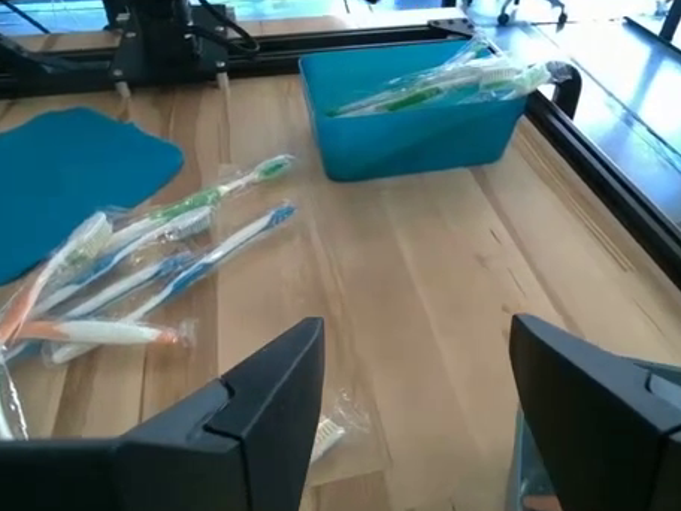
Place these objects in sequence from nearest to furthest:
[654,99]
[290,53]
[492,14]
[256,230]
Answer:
1. [256,230]
2. [290,53]
3. [654,99]
4. [492,14]

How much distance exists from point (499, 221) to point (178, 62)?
398 mm

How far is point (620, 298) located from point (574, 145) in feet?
0.569

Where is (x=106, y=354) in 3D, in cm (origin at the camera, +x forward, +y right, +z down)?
(30.8, -14.2, 6.1)

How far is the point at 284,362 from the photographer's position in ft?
0.266

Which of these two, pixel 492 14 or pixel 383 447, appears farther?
pixel 492 14

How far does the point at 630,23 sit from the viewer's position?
284.8cm

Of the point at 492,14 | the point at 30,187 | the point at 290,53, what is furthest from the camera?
the point at 492,14

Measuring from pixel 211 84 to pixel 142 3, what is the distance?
3.95 inches

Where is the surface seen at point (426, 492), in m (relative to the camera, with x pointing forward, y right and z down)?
(0.242, 0.044, 0.119)

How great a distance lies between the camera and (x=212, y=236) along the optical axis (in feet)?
1.242

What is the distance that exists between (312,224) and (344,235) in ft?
0.091

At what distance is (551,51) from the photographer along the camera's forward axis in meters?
2.620

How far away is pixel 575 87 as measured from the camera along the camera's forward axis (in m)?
0.503

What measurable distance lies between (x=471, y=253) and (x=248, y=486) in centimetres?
31.8

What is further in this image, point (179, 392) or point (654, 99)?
point (654, 99)

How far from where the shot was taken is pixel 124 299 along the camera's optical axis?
0.332m

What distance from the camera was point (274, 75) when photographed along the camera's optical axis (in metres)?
0.574

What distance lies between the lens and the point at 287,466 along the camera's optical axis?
0.257 ft

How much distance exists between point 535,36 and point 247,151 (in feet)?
9.417

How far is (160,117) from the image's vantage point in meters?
0.509

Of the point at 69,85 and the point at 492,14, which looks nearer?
the point at 69,85

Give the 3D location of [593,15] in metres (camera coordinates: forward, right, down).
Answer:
(2.950, 1.625, -1.541)
